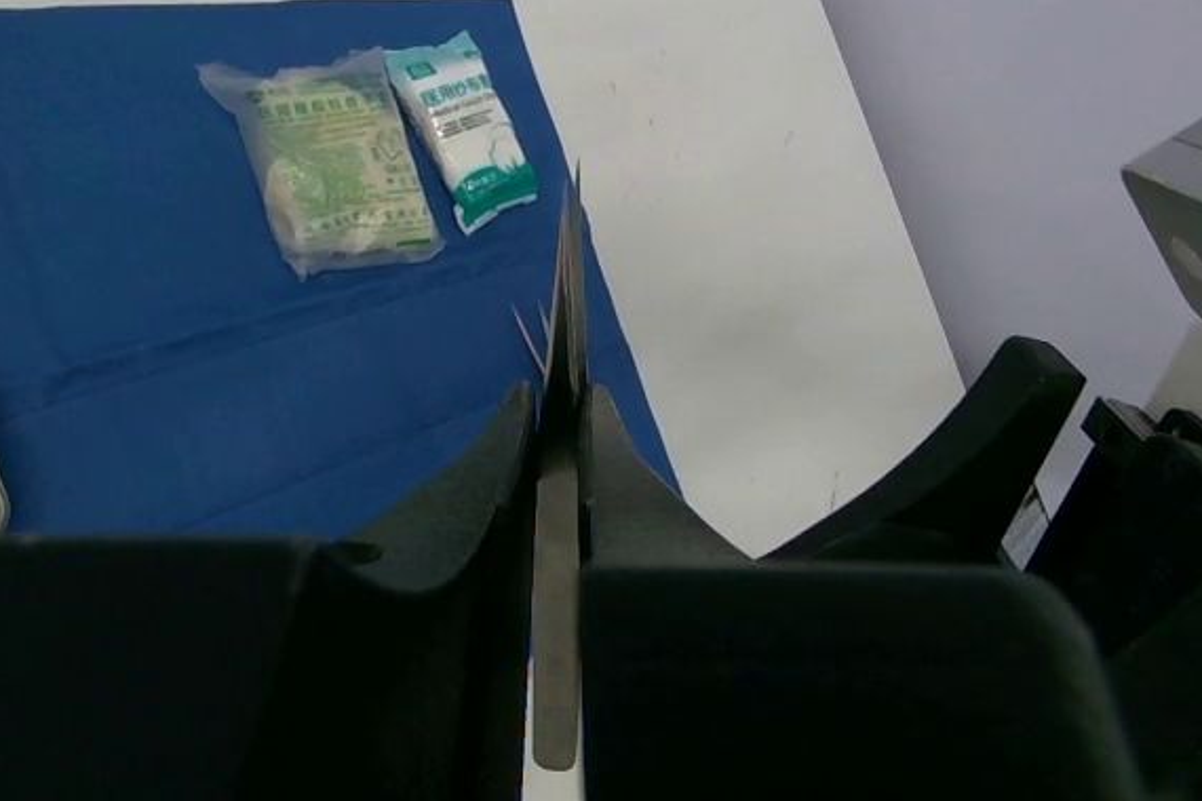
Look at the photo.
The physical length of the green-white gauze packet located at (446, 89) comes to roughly 97 millimeters.
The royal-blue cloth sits 351 millimeters from the camera.
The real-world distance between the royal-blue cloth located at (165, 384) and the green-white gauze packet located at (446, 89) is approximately 205 millimeters.
